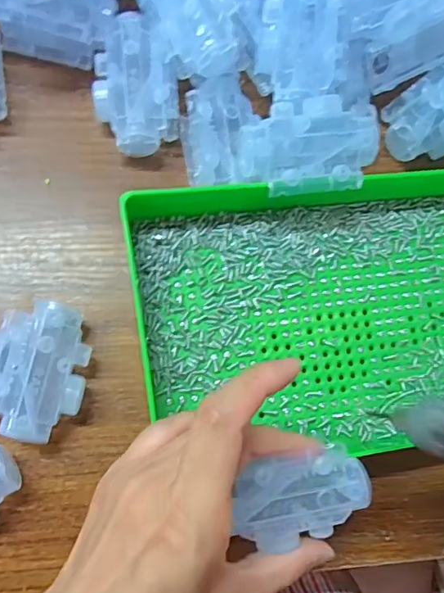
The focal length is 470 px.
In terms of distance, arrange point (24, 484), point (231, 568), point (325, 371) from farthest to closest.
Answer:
point (325, 371), point (24, 484), point (231, 568)

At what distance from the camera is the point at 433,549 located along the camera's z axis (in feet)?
0.861

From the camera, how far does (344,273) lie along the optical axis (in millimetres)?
284

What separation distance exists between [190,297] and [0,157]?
0.135m

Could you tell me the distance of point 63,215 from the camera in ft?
0.904

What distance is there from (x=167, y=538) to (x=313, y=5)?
0.880 feet

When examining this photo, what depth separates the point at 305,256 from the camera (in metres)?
0.281

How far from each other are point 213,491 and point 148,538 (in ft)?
0.096

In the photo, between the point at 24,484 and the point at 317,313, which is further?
the point at 317,313

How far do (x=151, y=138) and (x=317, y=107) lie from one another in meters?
0.090

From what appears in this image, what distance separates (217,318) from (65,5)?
185mm

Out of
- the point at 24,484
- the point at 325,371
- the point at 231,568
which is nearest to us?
the point at 231,568

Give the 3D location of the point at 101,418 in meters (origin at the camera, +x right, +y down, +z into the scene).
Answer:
(-0.066, 0.067, 0.252)

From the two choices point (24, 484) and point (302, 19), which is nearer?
point (24, 484)

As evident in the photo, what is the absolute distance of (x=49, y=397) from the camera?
0.742 feet

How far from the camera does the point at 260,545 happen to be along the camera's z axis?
0.668 ft

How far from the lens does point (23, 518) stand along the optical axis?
23.0 centimetres

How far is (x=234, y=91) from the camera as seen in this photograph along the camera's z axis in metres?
0.290

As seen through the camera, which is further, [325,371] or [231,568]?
[325,371]

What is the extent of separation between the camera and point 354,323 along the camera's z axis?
0.910 ft

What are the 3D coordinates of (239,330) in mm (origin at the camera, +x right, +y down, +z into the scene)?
(10, 20, 263)

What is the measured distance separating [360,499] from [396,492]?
3.17 inches

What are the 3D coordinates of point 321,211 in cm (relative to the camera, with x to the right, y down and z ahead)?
(5.8, -4.8, 29.0)
